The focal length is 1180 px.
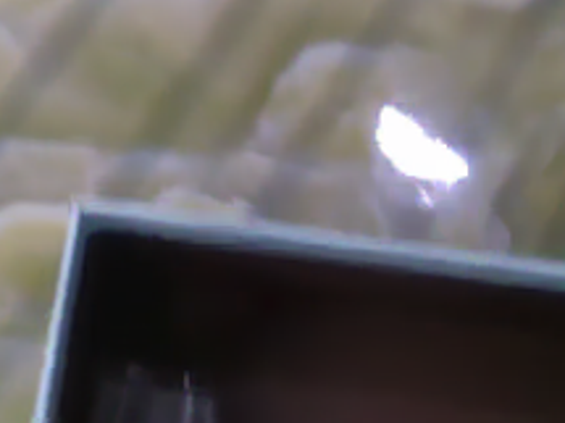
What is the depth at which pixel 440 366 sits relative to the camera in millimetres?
340

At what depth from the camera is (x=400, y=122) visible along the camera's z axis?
1.181 ft

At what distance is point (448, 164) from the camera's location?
35.8 cm

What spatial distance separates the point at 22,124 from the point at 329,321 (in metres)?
0.107

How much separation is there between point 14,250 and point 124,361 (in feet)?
0.148

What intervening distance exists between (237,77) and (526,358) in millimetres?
120

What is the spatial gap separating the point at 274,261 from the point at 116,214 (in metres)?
0.044

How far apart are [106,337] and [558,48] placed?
0.165 metres

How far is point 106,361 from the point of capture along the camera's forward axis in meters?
0.332

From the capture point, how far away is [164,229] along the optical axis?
284 millimetres

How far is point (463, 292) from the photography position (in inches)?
12.40

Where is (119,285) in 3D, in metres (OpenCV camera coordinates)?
(-0.046, 0.021, 0.338)

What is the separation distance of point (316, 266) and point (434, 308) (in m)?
0.055

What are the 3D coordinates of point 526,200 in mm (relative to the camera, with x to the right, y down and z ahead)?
(74, -3, 357)

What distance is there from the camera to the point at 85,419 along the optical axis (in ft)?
0.984

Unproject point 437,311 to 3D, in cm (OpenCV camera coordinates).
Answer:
(4.5, 2.9, 34.2)

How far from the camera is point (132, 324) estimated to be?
1.101 ft

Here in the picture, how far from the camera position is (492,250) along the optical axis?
0.352 meters
